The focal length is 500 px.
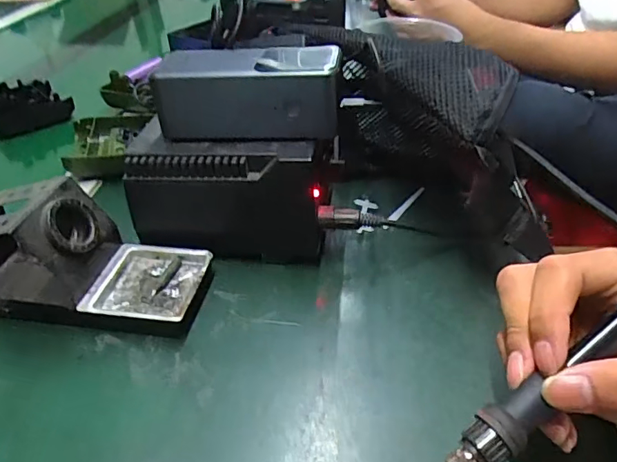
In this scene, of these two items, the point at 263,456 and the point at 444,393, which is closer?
the point at 263,456

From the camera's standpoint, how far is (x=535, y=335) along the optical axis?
0.22 meters

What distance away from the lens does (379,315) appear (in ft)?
1.15

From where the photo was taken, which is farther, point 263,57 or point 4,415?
point 263,57

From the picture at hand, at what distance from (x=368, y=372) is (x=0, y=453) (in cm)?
20.9

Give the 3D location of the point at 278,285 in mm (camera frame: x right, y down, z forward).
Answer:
(-22, 40, 370)

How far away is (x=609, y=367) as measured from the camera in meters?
0.21

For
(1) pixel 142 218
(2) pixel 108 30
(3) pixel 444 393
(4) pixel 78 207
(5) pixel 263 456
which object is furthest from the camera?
(2) pixel 108 30

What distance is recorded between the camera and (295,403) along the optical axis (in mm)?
290

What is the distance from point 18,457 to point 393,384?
8.30 inches

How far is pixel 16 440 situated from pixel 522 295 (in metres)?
0.28

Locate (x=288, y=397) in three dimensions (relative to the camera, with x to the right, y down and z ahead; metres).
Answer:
(-0.012, 0.097, 0.294)

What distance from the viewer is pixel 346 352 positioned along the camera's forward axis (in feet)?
1.06

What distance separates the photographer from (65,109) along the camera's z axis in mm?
604

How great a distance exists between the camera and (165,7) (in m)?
1.80

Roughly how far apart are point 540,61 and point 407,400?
0.61 meters

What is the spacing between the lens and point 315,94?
12.90 inches

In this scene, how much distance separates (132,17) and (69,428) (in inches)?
50.06

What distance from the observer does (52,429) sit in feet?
0.93

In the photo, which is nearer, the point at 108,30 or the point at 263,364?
the point at 263,364

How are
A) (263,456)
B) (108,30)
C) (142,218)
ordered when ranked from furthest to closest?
1. (108,30)
2. (142,218)
3. (263,456)

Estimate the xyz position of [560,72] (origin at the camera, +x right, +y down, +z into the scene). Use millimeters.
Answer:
(366, -230, 731)

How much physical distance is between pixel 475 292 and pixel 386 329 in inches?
2.80
